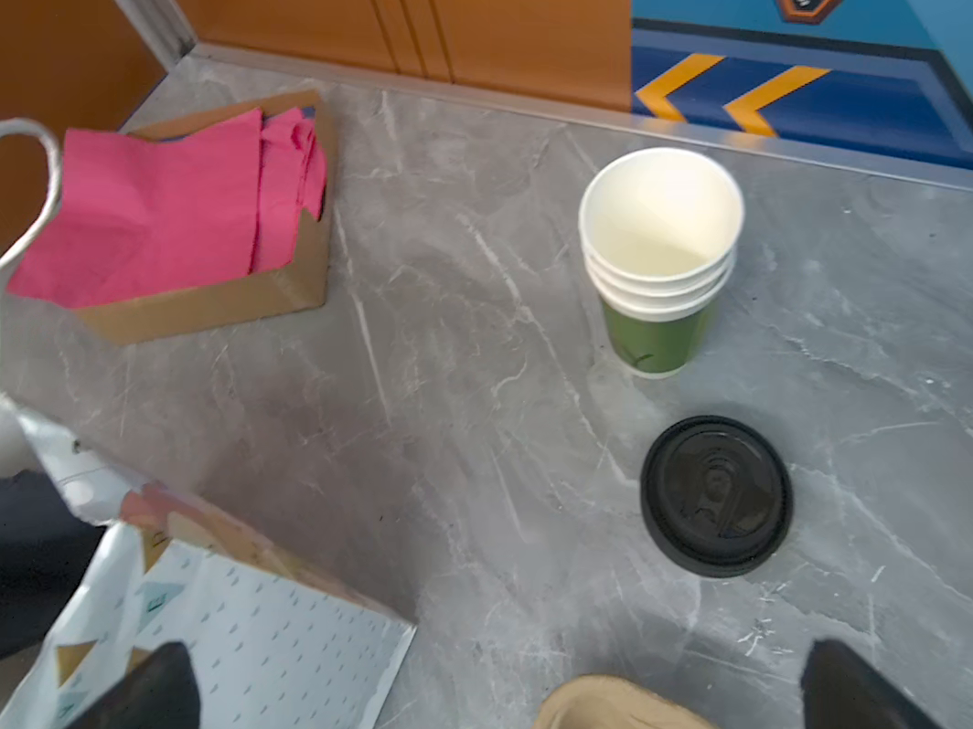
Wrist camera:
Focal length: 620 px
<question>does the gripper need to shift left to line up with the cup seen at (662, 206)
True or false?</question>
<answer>false</answer>
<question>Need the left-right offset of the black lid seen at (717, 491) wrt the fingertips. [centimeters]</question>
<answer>right: 12.8 cm</answer>
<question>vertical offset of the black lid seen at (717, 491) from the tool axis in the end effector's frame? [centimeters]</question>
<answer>down: 16.0 cm</answer>
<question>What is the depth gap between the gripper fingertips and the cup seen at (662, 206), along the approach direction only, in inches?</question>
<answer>11.3 in</answer>
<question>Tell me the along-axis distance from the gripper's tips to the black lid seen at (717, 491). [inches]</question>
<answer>8.9 in</answer>
